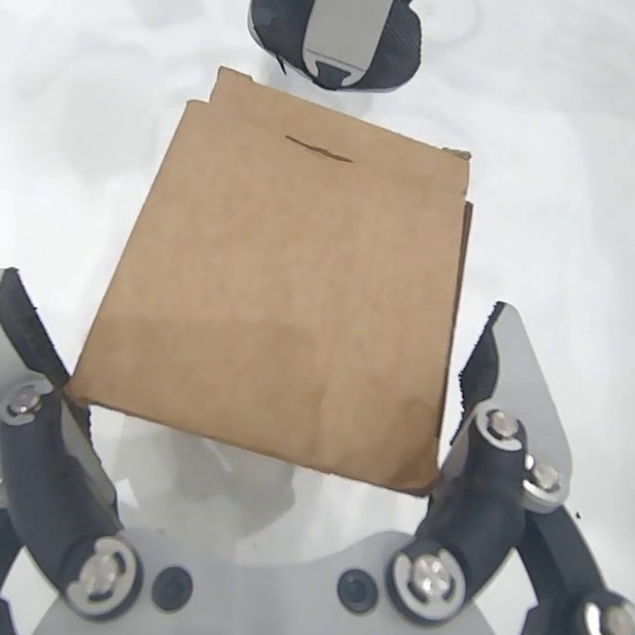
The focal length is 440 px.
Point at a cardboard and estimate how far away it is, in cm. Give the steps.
Pixel: (280, 301)
Endpoints: (133, 229), (453, 322)
Apparent size = √((453 - 133)² + (322 - 229)²) = 333 px
Physical size ≈ 8.0 cm
Distance = focal length × physical size / apparent size = 440 × 8.0 / 333 = 10.6 cm
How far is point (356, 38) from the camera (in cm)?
12.6
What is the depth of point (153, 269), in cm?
9.7
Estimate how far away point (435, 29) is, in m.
0.26
